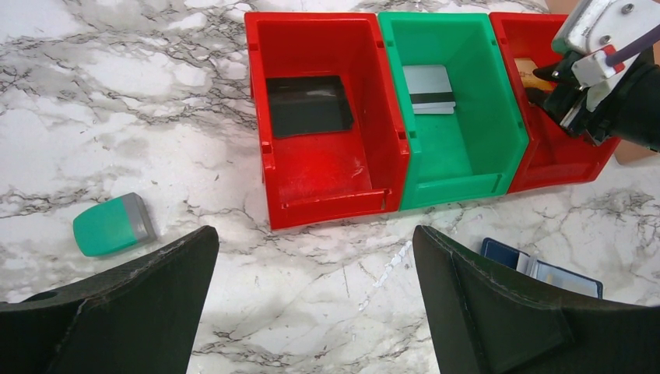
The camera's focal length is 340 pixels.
**Question:** Compared with point (314, 185), is point (459, 351) closer to the camera?
**Answer:** Yep.

**Question:** Which one's nearer, point (287, 233) or point (456, 294)?
**Answer:** Pretty sure it's point (456, 294).

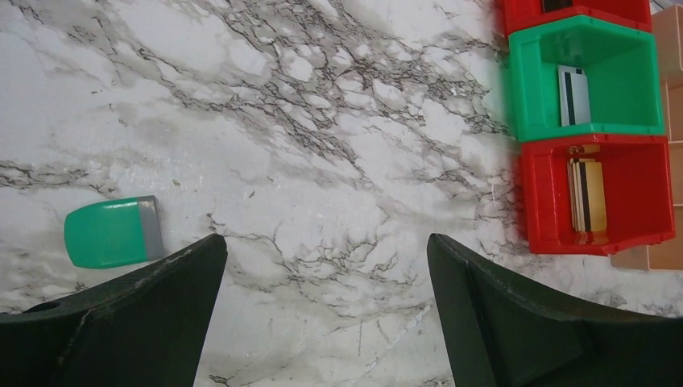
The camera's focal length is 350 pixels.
**Question:** Compared with point (151, 365), is point (311, 193) closer to the camera?
**Answer:** Nope.

**Question:** Which one's nearer, point (504, 126) or point (142, 116)?
**Answer:** Pretty sure it's point (142, 116).

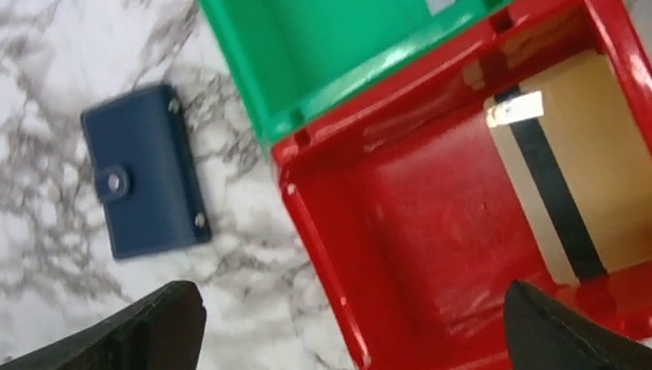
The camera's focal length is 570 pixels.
**Question:** Compared with point (301, 153), is point (563, 353) closer to the camera?
**Answer:** Yep.

**Question:** Which one's nearer, point (288, 349) or point (54, 37)?
**Answer:** Pretty sure it's point (288, 349).

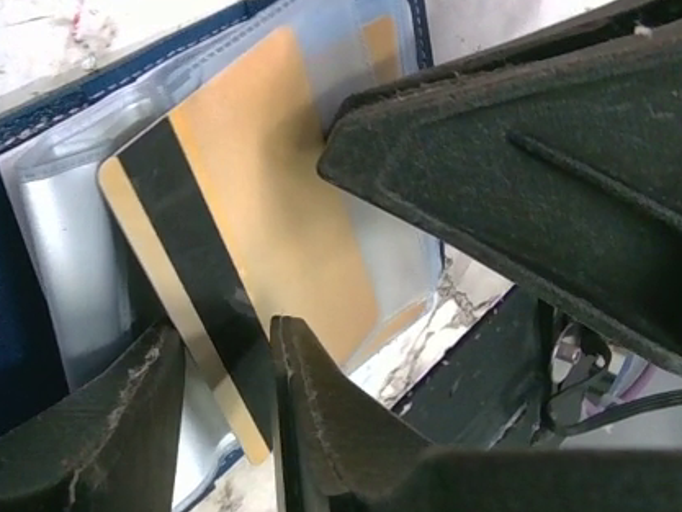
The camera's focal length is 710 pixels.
**Question:** Which one's nearer, point (447, 182) or point (399, 365)?
**Answer:** Pretty sure it's point (447, 182).

